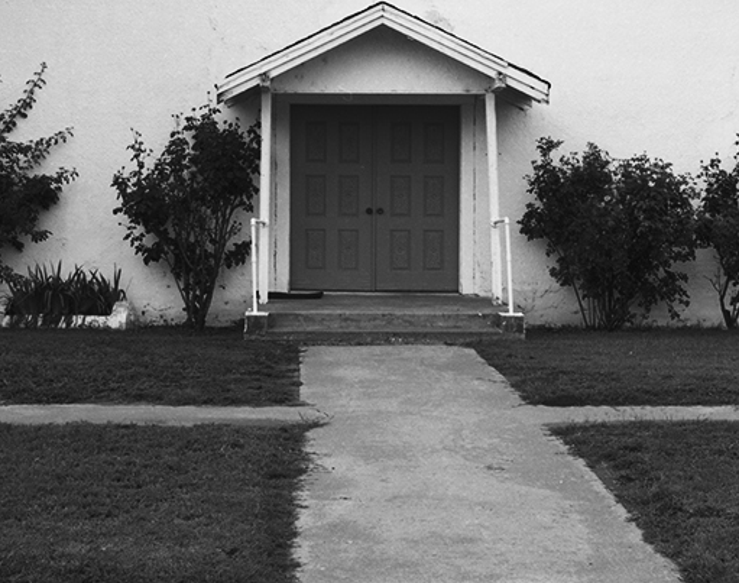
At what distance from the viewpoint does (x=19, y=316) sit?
15036 mm

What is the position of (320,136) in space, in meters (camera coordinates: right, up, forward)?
(-0.62, 1.97, 15.82)

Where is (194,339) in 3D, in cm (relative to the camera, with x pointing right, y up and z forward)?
(-195, -52, 1403)

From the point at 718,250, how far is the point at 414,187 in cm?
379

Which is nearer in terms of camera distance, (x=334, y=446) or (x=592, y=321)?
(x=334, y=446)

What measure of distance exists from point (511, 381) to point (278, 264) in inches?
209

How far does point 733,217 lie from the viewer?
15.1m

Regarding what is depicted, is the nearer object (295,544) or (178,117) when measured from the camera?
(295,544)

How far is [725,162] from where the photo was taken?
618 inches

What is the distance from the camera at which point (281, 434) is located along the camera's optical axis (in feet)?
28.9

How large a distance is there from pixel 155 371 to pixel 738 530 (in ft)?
20.1

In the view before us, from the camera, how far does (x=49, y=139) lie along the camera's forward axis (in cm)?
1528

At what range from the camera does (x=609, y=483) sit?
7.65m

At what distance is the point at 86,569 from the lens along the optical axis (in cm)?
571

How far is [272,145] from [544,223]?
3.46m

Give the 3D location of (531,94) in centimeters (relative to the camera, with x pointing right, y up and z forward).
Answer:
(189, 230, 1460)

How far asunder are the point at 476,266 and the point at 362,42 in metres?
3.25

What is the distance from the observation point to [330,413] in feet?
31.9

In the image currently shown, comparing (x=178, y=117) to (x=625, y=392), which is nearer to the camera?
(x=625, y=392)

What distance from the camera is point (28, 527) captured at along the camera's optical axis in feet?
20.9

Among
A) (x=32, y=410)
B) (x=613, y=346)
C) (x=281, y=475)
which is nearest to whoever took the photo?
(x=281, y=475)

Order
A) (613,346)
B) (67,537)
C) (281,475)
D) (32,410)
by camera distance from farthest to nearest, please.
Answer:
(613,346), (32,410), (281,475), (67,537)

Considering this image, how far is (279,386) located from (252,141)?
16.5ft
